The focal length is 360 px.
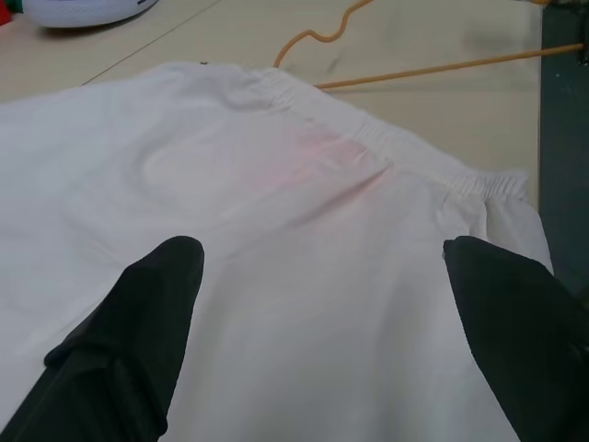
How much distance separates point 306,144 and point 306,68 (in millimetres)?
129

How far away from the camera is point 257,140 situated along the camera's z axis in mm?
248

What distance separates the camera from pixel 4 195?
22.0cm

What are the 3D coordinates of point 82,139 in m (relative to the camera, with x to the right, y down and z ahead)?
(-0.149, -0.059, 0.252)

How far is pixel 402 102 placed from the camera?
29.7 centimetres

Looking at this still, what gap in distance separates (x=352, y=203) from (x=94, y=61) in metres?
0.318

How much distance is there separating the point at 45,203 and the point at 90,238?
0.047m

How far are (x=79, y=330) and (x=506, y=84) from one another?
367 mm

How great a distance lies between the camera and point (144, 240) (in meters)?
0.193

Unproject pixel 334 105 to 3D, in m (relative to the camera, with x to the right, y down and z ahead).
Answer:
(0.030, -0.090, 0.276)

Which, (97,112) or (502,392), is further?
(97,112)

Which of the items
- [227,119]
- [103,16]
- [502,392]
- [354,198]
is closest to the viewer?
[502,392]

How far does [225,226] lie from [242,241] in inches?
0.58

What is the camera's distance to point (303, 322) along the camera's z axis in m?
0.164

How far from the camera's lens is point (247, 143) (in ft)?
0.809

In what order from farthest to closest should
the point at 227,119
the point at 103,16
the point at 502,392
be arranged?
the point at 103,16 → the point at 227,119 → the point at 502,392

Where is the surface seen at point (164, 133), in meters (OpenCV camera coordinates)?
(-0.092, -0.064, 0.254)

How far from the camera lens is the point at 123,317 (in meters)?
0.064

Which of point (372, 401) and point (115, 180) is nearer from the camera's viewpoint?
point (372, 401)

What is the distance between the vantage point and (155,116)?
26.6cm

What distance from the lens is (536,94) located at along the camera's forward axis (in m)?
0.307

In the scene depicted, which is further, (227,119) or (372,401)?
(227,119)

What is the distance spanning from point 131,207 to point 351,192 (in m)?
0.129
